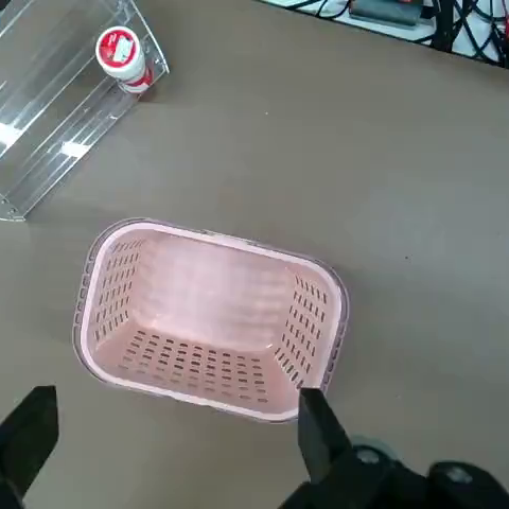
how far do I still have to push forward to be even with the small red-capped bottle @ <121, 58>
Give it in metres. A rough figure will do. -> ~0.36 m
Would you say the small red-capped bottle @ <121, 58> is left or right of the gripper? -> left
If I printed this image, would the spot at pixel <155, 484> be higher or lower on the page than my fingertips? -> lower
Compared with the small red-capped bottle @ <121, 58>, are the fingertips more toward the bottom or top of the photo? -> bottom
